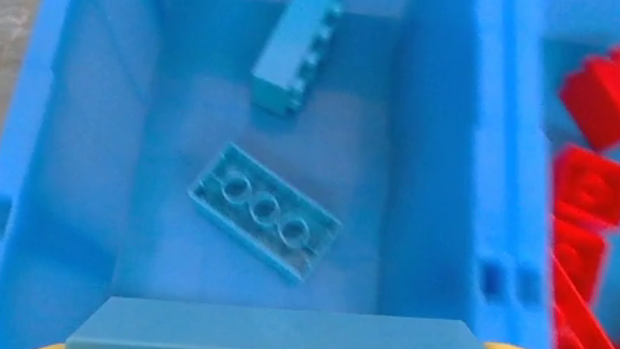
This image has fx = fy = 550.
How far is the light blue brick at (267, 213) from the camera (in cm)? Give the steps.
Actual size ≈ 6.5 cm
Edge pixels: (207, 168), (322, 254)
Size in pixels = √((322 - 207)² + (254 - 168)²) = 144 px
Distance = focal length × actual size / size in pixels = 550 × 6.5 / 144 = 24.8 cm
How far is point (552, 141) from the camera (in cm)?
28.4
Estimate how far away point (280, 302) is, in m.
0.255
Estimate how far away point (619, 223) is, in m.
0.245
